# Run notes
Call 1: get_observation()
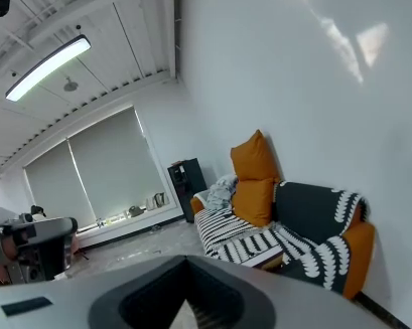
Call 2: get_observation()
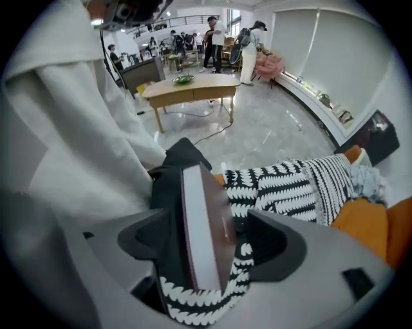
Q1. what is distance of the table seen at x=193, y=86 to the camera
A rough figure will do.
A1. around 0.68 m

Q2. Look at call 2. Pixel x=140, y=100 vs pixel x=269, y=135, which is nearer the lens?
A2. pixel x=269, y=135

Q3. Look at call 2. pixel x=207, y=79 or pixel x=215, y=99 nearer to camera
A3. pixel x=207, y=79

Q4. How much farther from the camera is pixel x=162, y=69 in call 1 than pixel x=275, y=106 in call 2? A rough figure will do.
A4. 1.31 m

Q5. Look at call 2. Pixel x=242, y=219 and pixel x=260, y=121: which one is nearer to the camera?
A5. pixel x=242, y=219

